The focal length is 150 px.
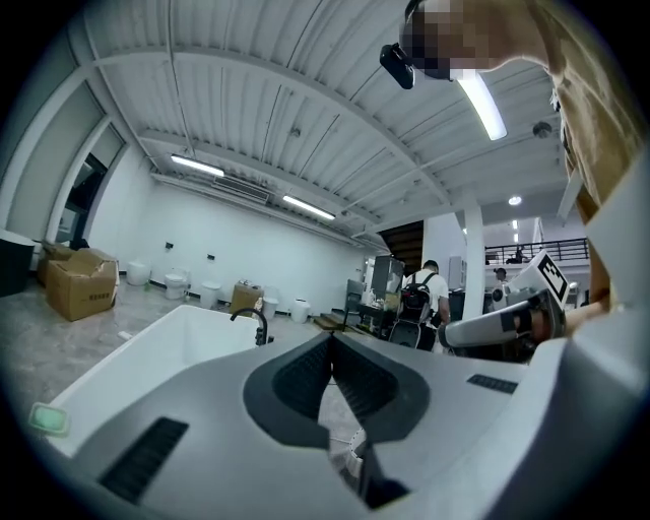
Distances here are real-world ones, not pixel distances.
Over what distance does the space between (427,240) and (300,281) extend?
320.2 centimetres

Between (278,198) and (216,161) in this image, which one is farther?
(278,198)

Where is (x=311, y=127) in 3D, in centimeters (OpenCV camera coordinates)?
(-21.4, -164.7, 158.2)

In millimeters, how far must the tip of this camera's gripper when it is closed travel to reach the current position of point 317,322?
3928

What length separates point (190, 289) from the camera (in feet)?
9.373

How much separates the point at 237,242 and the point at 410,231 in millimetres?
4165

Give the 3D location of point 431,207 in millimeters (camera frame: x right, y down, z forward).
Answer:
(1760, -864, 2275)

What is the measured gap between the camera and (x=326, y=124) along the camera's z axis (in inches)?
59.43

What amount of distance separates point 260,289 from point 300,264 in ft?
4.354

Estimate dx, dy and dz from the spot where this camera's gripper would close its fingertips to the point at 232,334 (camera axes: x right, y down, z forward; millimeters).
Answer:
(-906, 664, 1099)

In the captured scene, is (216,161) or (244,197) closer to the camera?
(216,161)

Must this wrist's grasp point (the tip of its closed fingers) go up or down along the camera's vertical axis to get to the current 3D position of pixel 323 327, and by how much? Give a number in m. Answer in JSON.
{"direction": "down", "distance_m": 1.582}

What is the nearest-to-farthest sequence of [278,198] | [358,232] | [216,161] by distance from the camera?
[216,161], [278,198], [358,232]

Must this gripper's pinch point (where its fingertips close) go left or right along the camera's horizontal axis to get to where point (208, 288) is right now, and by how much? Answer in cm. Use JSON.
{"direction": "left", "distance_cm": 237.6}

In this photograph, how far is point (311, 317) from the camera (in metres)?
4.056

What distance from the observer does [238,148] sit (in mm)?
2023

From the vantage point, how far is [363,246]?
187.38 inches

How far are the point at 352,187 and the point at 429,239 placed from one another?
169.6cm

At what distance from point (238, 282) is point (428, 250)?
4.043m

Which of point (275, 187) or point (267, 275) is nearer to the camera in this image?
point (275, 187)

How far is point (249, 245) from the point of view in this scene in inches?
140.84

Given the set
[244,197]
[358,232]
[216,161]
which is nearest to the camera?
[216,161]

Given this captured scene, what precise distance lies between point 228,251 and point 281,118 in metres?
3.064

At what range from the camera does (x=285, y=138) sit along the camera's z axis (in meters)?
1.800

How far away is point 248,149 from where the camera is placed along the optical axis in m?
2.051

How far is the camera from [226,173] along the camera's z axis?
2.689m

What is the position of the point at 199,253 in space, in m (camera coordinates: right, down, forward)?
(-3.051, -0.109, 3.015)
